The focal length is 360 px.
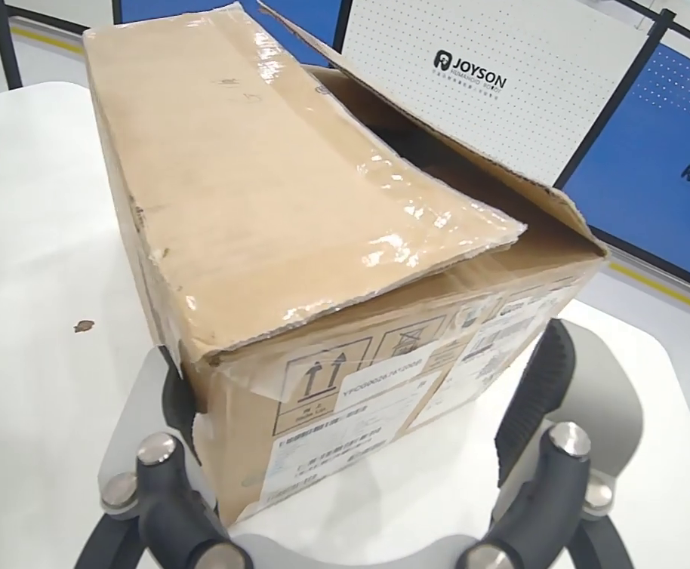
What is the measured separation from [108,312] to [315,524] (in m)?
0.23

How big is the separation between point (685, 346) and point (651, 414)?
2.05 metres

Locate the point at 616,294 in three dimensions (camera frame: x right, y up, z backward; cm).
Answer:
(150.9, -7.2, -192.6)

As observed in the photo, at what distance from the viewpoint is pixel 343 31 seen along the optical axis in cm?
212.9

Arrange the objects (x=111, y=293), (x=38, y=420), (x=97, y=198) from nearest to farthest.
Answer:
(x=38, y=420)
(x=111, y=293)
(x=97, y=198)

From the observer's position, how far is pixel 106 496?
0.08m

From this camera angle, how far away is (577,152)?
2.11 meters

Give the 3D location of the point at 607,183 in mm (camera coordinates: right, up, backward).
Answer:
(1596, 609, -2142)

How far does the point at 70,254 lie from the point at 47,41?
118.19 inches

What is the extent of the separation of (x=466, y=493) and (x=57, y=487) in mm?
259

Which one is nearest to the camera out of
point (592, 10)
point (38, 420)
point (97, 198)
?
point (38, 420)

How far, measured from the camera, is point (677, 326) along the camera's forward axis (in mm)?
1880

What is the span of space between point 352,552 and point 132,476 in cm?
18.9

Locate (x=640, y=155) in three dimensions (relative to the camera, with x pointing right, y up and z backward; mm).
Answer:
(1699, 744, -1996)

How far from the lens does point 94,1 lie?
91.60 inches

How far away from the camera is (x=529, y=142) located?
2163 mm

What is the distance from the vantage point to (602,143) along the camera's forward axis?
6.661 ft

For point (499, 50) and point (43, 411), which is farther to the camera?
point (499, 50)

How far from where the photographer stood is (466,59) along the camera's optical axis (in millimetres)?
2023

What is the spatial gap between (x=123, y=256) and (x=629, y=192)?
2.69 m

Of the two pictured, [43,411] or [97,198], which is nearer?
[43,411]

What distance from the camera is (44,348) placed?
0.27 meters

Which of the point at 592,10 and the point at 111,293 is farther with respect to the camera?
the point at 592,10
